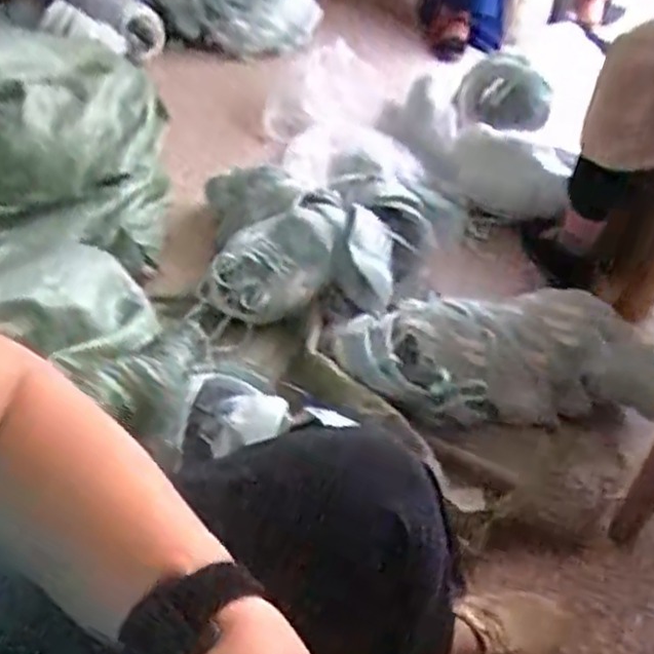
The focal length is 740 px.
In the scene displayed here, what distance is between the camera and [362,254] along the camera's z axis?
1.264m

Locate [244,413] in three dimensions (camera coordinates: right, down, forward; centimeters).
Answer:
(-9.5, 10.0, 84.9)

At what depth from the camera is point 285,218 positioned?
1.315m

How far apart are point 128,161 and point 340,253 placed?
17.90 inches

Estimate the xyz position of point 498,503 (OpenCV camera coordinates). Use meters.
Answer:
(0.235, 0.242, 1.003)

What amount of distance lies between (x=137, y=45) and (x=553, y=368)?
156.6cm

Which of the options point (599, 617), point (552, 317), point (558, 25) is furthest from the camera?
point (558, 25)

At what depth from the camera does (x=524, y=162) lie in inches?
59.93

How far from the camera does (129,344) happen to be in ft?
2.952

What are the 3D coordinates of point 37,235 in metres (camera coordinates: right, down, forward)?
(-0.494, -0.156, 1.267)

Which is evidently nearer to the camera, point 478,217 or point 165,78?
point 478,217

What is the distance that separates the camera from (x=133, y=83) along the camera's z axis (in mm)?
1492

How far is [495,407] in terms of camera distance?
1.079 m

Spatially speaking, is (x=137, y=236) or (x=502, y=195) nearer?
(x=137, y=236)

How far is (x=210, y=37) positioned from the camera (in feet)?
7.116

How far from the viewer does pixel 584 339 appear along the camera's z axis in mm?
1118

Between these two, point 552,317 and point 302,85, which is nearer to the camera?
point 552,317

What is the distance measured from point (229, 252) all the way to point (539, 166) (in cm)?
66.6

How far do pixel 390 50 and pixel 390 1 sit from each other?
0.518m

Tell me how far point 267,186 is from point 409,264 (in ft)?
1.036

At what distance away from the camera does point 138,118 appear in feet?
4.688

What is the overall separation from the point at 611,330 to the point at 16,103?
3.439 ft

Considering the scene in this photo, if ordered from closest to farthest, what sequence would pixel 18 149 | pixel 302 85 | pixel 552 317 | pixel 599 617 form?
pixel 599 617, pixel 552 317, pixel 18 149, pixel 302 85
